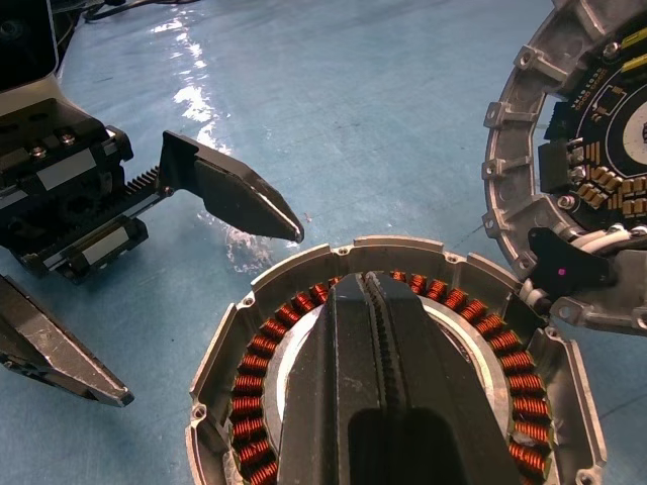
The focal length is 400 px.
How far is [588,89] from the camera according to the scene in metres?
0.10

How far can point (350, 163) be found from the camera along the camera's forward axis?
0.23 metres

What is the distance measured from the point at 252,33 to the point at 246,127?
22.2cm

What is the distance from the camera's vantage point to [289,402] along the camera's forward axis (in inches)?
2.55

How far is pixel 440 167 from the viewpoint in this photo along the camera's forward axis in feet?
0.69

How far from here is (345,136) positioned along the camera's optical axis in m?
0.25

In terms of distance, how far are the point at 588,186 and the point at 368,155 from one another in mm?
140

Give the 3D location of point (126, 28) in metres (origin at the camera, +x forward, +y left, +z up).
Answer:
(0.522, 0.255, 0.285)

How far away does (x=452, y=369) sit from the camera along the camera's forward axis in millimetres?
66

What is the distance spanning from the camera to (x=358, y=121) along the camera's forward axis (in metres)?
0.26

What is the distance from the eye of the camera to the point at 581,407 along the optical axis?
9.1 cm

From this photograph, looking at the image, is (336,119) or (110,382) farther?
(336,119)

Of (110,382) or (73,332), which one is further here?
(73,332)

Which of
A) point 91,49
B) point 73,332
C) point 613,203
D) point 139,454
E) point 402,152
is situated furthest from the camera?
point 91,49

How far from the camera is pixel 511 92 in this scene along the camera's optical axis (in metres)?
0.12

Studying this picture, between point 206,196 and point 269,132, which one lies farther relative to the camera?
point 269,132

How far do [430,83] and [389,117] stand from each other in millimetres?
59

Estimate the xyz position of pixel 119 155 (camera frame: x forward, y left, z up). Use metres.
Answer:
(0.152, 0.077, 0.034)

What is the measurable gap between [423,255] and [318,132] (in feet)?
0.50

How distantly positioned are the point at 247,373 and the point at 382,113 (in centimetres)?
20.4

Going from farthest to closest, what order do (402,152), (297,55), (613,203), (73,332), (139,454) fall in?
(297,55) > (402,152) > (73,332) > (139,454) > (613,203)

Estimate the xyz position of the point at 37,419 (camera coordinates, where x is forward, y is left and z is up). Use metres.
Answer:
(0.136, 0.097, -0.060)

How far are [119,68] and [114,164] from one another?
31.9cm
